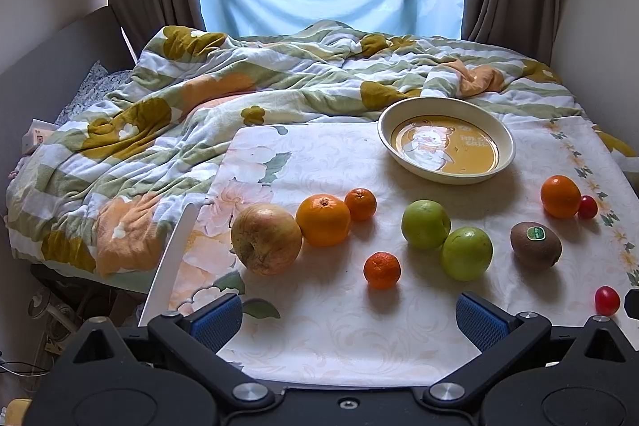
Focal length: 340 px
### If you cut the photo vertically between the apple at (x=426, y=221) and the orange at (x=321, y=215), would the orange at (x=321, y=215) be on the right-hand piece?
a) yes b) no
b

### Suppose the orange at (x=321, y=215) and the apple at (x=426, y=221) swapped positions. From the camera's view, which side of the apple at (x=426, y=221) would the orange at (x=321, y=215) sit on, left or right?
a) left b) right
b

